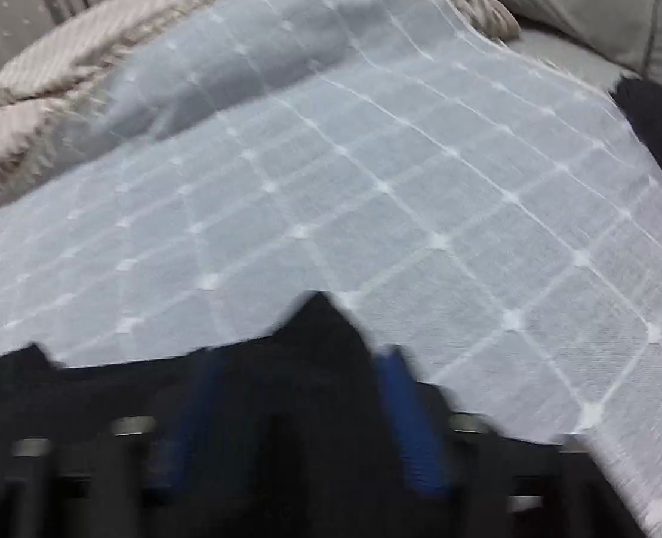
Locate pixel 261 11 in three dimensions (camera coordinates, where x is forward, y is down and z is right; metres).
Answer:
(0.375, -0.330, -0.085)

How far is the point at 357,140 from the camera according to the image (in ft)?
1.02

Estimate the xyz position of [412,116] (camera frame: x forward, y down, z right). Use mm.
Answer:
(316, -142, 79)

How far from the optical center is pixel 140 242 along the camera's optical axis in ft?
0.95

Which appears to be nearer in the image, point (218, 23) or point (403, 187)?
point (403, 187)

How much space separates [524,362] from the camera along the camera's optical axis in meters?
0.16

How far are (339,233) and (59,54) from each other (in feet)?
1.70

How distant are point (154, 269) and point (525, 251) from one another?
267mm

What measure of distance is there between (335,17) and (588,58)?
14.49 inches

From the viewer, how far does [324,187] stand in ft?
0.93

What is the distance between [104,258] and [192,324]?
138 mm

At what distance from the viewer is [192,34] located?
0.37m

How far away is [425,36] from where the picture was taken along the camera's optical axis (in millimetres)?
400

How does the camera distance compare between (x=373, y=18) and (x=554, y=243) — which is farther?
(x=373, y=18)

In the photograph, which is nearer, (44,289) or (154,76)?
(44,289)

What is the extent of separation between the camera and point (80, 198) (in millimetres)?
365

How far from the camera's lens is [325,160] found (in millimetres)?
304

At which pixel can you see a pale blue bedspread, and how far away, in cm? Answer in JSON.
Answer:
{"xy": [420, 198], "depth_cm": 25.2}
